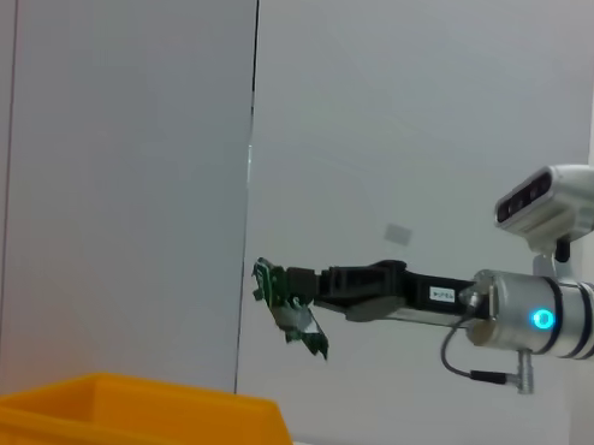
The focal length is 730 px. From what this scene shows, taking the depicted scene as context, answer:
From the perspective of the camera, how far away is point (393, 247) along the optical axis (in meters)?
0.887

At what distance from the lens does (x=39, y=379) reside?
59.2 centimetres

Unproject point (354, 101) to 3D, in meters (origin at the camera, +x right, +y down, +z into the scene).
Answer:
(0.070, -0.149, 0.906)

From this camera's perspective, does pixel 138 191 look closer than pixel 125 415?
No

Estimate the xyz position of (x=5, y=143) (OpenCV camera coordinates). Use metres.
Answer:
(-0.215, -0.058, 0.546)

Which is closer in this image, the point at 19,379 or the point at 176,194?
the point at 19,379

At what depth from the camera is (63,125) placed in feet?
1.996

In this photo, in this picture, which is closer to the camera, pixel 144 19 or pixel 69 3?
pixel 69 3

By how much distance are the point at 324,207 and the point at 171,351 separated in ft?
0.868

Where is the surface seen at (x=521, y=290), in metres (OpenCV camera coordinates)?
(0.167, 0.051, 0.547)

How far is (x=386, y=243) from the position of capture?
2.920 ft

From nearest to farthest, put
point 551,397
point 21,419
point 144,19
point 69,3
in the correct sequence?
point 21,419 → point 69,3 → point 144,19 → point 551,397

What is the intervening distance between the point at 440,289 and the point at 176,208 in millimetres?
337

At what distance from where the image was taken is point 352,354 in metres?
0.901

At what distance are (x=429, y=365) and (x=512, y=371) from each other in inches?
3.69

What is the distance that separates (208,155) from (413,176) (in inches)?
9.62

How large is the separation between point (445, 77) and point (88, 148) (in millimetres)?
435

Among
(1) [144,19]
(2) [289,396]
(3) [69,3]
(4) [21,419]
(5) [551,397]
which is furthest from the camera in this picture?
(2) [289,396]

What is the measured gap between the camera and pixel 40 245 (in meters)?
0.586

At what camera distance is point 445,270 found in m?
0.865

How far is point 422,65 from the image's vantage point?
87.7cm

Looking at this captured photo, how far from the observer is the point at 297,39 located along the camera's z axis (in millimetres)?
931

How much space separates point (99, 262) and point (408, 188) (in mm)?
390
